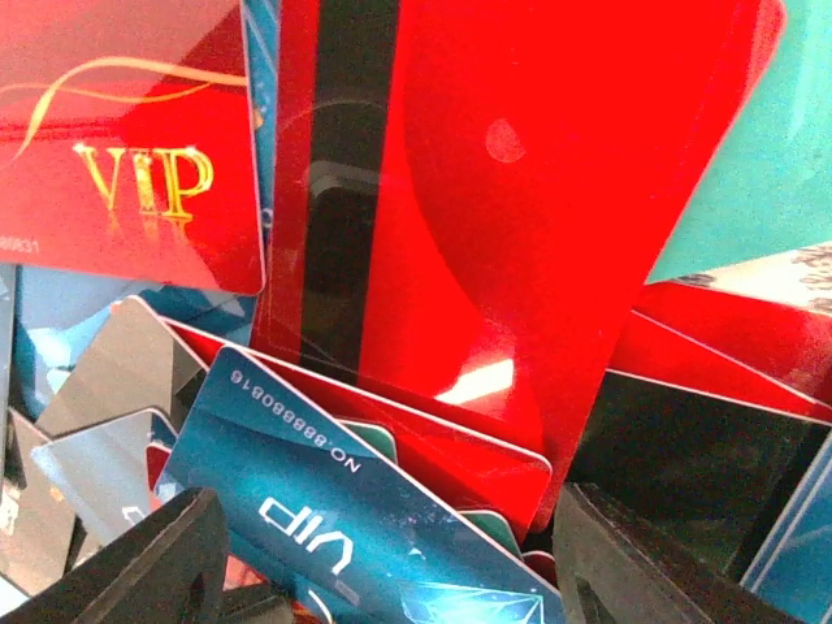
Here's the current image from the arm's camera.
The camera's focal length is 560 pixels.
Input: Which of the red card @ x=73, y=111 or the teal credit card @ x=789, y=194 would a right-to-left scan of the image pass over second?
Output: the red card
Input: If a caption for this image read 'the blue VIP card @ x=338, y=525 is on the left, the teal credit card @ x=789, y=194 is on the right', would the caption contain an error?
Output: no
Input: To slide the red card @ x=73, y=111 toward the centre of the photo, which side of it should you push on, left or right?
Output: left
